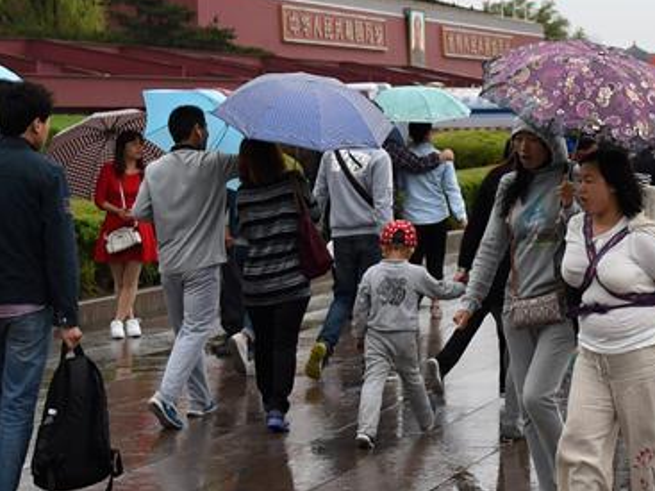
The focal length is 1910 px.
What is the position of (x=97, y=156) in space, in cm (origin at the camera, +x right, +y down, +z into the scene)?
(-183, -71, 1530)

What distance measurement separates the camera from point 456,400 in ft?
31.9

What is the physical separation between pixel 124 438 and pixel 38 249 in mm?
2204

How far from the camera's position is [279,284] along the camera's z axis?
8636mm

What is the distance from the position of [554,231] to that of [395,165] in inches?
200

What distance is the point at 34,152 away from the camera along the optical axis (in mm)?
6743

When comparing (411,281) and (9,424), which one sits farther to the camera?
(411,281)

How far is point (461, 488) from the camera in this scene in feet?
24.3

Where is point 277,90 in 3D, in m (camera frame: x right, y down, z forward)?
(-0.22, -0.69, 8.49)

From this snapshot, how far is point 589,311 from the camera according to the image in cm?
618

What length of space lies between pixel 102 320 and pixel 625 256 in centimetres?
797

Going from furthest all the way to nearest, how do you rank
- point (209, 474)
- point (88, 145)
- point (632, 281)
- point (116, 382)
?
point (88, 145)
point (116, 382)
point (209, 474)
point (632, 281)

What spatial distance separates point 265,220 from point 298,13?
45.0 meters

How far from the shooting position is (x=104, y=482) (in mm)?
7694

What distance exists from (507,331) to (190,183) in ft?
7.82

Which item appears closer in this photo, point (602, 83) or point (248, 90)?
point (602, 83)

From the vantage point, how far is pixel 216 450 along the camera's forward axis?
27.4 ft

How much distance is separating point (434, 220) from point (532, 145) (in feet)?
16.9

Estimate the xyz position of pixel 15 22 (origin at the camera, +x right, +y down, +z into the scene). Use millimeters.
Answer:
(-6995, -5003, 43104)

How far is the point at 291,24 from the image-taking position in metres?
52.8

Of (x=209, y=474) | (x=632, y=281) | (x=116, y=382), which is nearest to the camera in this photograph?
(x=632, y=281)

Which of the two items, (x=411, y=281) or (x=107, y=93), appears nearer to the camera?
(x=411, y=281)

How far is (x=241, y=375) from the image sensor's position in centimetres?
1069
